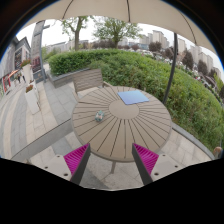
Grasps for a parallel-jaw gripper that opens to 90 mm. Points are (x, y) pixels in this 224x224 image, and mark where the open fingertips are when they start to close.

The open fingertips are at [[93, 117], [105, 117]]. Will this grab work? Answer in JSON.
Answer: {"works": true}

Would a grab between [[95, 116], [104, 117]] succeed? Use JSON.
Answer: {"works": true}

